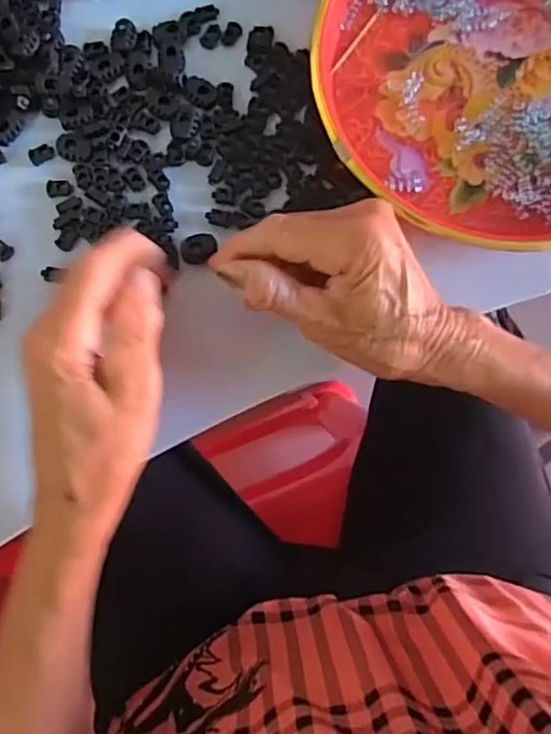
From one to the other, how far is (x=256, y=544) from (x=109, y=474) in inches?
12.16

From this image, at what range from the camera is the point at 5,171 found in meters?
0.331

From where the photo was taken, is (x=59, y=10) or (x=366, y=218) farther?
(x=59, y=10)

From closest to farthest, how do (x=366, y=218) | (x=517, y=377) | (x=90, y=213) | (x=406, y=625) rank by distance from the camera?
(x=366, y=218)
(x=517, y=377)
(x=90, y=213)
(x=406, y=625)

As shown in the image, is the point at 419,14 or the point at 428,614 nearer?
the point at 419,14

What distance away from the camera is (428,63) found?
0.364 m

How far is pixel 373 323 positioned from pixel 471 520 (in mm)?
318

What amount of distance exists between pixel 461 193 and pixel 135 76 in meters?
0.211

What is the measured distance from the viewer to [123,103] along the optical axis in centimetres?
33.8

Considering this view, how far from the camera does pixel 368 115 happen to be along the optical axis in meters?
0.359

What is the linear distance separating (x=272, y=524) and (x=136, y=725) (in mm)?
200

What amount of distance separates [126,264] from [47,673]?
0.635 ft

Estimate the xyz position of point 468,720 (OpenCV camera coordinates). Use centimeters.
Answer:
(8.6, 16.2, 32.2)

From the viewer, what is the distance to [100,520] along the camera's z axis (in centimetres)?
26.9

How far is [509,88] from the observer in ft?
1.205

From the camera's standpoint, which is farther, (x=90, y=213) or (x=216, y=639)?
(x=216, y=639)

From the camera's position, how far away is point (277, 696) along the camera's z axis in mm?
345

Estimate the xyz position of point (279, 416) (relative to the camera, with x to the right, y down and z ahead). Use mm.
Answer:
(-3, 62, 901)

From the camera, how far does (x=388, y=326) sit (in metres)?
0.287

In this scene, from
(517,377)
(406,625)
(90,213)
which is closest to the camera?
(517,377)

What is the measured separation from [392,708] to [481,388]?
6.24 inches

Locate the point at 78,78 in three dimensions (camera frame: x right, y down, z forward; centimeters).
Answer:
(-12.1, -17.8, 33.1)

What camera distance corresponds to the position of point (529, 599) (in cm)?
46.1
